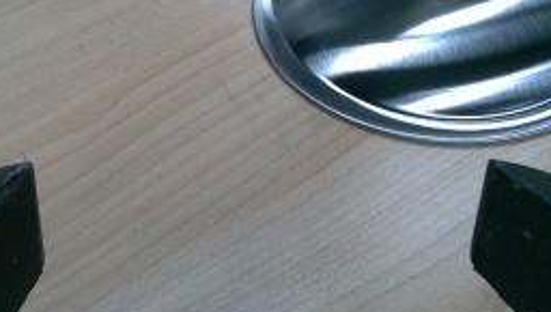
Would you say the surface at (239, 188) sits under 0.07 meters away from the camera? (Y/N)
N
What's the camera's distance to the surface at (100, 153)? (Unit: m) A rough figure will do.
Close to 0.17 meters.
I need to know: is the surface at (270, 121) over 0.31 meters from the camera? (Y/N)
N
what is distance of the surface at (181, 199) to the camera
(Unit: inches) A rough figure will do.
6 inches, roughly.
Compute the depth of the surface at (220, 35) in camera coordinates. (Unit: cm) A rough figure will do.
That's 20 centimeters.
